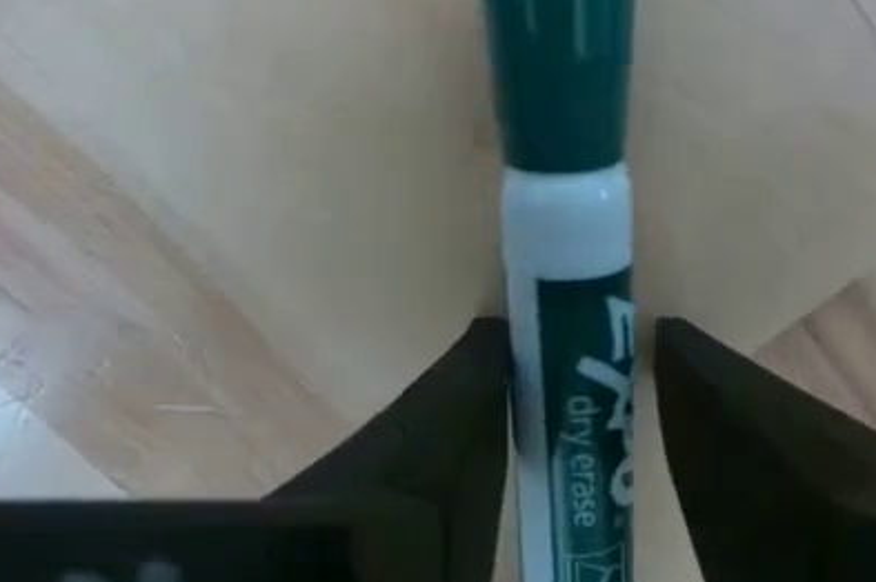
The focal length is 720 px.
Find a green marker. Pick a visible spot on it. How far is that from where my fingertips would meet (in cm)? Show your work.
Where the fingertips would meet: at (581, 342), depth ≈ 10.9 cm
Green marker: at (561, 1), depth ≈ 8.0 cm
Ahead = object depth - fingertip depth = 8.0 - 10.9 = -2.9 cm
Right of the fingertips ≈ -0.5 cm
Down from the fingertips ≈ -4.3 cm
Total distance = √(ahead² + right² + down²) = √((-2.9)² + (-0.5)² + (-4.3)²) = 5.2 cm
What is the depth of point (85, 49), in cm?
9.4
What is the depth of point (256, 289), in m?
0.105
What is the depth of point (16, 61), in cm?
9.5
